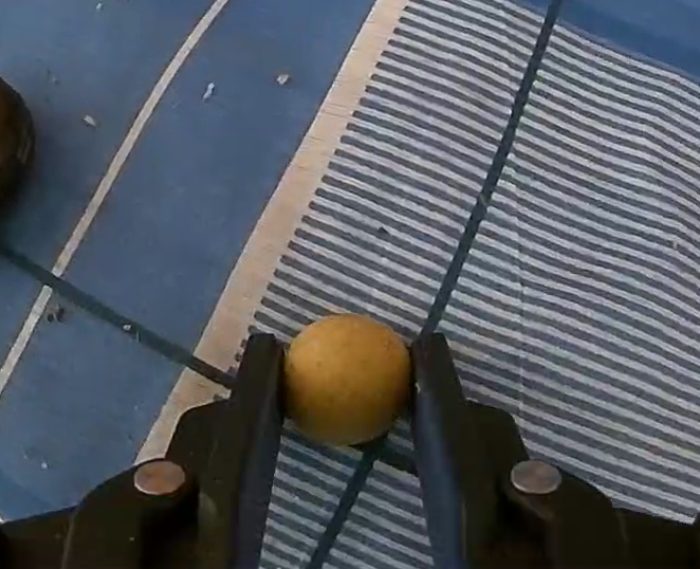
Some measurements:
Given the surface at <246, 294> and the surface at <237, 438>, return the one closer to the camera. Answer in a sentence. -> Comparing how far the surface at <246, 294> and the surface at <237, 438> are from the camera, the nearer is the surface at <237, 438>.
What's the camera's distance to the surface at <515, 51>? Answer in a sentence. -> The range from the camera to the surface at <515, 51> is 13.9 centimeters.
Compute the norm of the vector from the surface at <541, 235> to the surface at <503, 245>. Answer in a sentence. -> distance from the surface at <541, 235> to the surface at <503, 245> is roughly 0.9 centimeters
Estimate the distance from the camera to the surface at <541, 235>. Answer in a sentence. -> Seen from the camera, the surface at <541, 235> lies at a depth of 13.1 centimeters.
